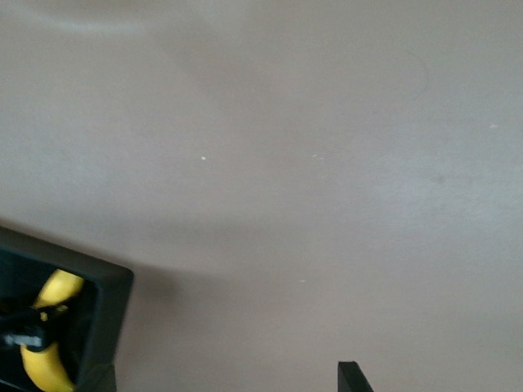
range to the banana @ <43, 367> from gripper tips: 396 mm
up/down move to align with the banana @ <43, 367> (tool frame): 138 mm down
